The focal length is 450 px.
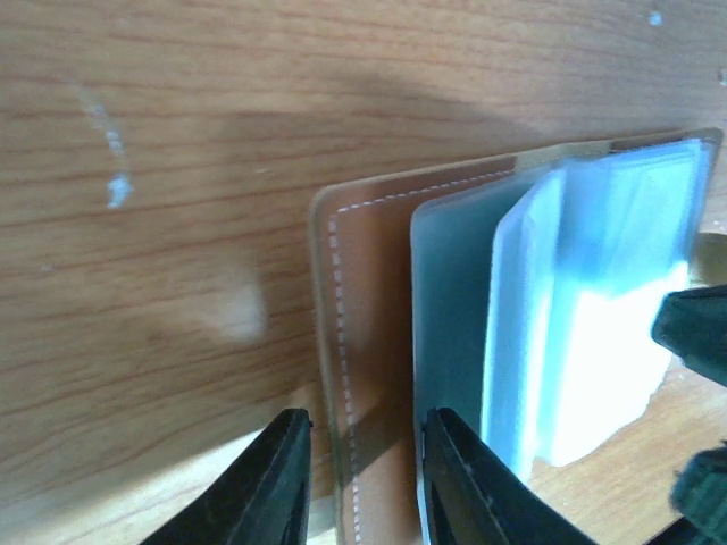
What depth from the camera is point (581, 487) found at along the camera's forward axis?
19.0 centimetres

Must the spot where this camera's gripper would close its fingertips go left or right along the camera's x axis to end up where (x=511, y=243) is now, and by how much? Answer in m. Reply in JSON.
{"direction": "right", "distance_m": 0.034}

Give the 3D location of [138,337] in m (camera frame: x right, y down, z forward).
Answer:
(-0.041, 0.012, 0.082)

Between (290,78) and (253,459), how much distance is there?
0.218ft

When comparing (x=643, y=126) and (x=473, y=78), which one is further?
(x=643, y=126)

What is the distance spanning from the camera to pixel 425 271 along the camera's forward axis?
10.0 cm

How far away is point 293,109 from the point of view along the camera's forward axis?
84mm

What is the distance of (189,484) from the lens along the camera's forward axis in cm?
9.6

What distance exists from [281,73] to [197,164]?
0.074 ft

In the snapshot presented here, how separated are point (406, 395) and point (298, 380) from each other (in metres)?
0.028

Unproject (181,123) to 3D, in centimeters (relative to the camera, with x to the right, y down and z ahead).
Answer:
(-3.0, -2.6, 7.5)

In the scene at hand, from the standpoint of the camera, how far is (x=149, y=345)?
0.083 metres

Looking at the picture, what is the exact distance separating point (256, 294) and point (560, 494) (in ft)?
0.540

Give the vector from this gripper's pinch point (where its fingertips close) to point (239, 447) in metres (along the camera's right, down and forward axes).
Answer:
(-0.028, 0.004, 0.004)

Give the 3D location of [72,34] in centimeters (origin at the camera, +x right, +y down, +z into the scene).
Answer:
(-4.2, -3.5, 6.5)

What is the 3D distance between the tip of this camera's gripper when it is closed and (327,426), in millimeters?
17

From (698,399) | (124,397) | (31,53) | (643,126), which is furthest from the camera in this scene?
(698,399)

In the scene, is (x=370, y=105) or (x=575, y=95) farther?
(x=575, y=95)

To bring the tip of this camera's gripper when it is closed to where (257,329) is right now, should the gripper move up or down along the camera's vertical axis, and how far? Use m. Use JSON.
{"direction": "up", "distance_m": 0.023}

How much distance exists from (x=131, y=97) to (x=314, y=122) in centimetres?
3.2

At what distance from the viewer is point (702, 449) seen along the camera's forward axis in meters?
0.252

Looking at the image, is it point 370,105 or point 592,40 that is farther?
point 592,40

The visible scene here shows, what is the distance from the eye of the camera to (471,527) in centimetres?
6.2

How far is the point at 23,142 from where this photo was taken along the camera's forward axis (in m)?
0.065

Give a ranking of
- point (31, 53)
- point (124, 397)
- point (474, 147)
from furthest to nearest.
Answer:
point (474, 147) > point (124, 397) > point (31, 53)

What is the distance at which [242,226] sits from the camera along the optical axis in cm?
8.5

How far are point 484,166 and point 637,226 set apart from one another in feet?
0.177
